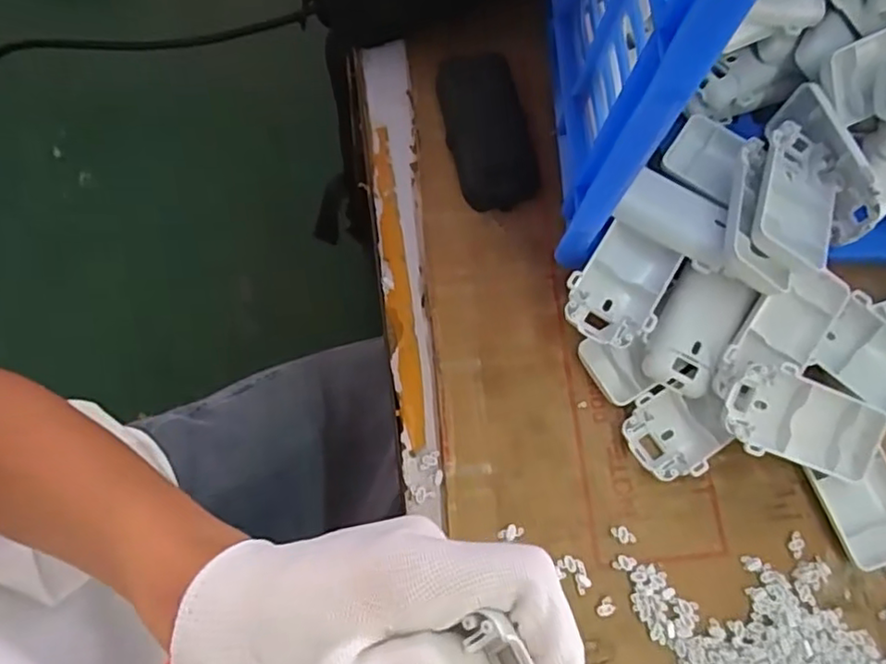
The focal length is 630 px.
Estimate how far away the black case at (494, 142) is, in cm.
43.3
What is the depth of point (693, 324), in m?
0.368
